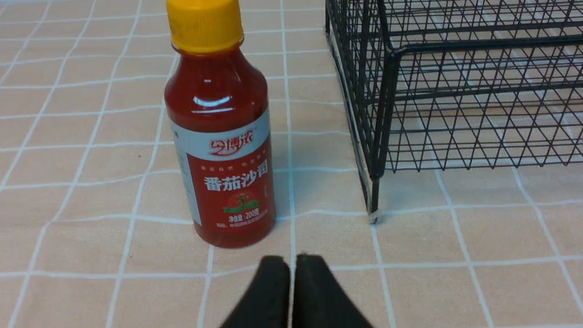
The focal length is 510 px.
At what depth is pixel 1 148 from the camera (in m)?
0.371

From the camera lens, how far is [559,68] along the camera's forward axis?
44.6 centimetres

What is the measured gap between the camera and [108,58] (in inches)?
18.35

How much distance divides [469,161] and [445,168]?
2.2cm

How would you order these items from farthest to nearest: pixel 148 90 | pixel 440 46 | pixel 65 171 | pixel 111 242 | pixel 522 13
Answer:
pixel 522 13
pixel 148 90
pixel 65 171
pixel 111 242
pixel 440 46

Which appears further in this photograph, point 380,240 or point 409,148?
point 409,148

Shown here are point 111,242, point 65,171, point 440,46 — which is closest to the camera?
point 440,46

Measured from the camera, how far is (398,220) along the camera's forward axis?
0.319m

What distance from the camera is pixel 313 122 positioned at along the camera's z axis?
1.292 feet

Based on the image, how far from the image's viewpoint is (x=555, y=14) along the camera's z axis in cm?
51.6

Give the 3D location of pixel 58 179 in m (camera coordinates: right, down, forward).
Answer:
(-0.157, 0.011, 0.346)

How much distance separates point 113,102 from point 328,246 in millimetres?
222

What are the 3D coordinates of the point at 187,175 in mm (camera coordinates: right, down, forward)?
(-55, 6, 269)

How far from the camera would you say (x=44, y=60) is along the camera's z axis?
46.4 cm

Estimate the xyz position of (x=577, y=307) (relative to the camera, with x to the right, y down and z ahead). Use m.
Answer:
(0.149, 0.075, 0.273)

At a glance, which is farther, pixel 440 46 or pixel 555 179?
pixel 555 179

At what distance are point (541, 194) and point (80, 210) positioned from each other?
294 millimetres

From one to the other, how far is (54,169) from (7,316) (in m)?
0.117

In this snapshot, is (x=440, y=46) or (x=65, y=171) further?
(x=65, y=171)

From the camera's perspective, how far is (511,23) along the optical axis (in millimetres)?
501

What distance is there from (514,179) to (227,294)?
0.204 meters

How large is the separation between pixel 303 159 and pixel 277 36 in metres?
0.178

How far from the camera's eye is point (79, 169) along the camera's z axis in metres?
0.354
